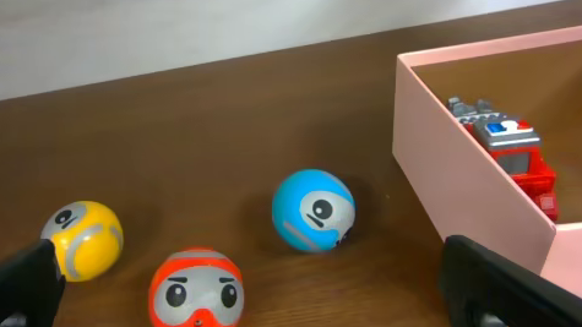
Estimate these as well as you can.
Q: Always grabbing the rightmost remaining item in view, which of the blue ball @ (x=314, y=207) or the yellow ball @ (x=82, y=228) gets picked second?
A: The yellow ball
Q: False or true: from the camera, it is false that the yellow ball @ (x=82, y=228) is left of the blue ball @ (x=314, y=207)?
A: False
